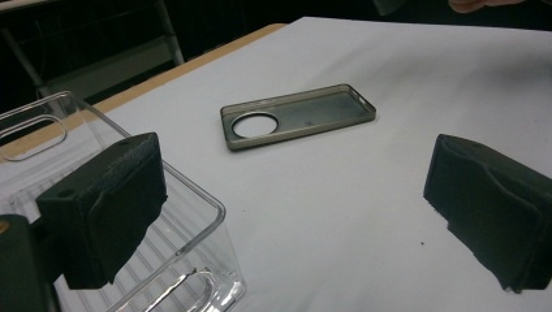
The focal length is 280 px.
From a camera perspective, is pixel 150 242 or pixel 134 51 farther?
pixel 134 51

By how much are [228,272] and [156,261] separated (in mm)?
71

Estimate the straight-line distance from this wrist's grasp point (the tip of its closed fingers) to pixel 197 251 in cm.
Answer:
6.5

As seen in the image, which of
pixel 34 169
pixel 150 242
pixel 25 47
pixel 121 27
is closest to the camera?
pixel 150 242

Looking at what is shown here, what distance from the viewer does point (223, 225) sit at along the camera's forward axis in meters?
0.14

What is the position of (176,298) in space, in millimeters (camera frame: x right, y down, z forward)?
(-47, 67, 133)

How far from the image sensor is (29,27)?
1.36 metres

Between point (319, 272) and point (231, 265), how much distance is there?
6.1 centimetres

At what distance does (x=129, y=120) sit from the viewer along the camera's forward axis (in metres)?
0.37

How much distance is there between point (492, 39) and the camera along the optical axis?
17.39 inches

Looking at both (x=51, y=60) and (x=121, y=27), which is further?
(x=121, y=27)

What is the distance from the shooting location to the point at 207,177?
0.877 ft

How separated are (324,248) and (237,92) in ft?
0.89

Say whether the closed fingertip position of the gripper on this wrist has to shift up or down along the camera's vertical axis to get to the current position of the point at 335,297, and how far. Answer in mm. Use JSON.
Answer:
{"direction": "down", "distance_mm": 83}

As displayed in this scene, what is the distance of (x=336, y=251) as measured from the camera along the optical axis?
0.636ft

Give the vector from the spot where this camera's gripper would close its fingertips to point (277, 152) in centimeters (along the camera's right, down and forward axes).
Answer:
(-0.8, -0.6, 17.3)

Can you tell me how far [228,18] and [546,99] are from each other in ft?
8.21

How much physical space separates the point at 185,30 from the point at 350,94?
7.292 ft

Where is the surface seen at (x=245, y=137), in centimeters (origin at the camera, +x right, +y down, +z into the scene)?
(-3.4, -2.1, 31.2)

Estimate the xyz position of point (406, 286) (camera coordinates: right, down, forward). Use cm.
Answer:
(8.0, 8.0, 17.1)

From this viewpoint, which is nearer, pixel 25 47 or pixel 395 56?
pixel 395 56

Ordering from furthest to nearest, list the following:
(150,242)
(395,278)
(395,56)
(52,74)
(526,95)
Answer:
(52,74) → (395,56) → (526,95) → (150,242) → (395,278)

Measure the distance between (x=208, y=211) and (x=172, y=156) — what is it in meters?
0.16

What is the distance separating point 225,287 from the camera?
0.541 feet

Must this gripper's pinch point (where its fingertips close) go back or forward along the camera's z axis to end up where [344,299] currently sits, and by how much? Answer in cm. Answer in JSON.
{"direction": "forward", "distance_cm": 5.7}

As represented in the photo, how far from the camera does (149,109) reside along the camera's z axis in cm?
39.0

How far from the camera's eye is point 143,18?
5.799 ft
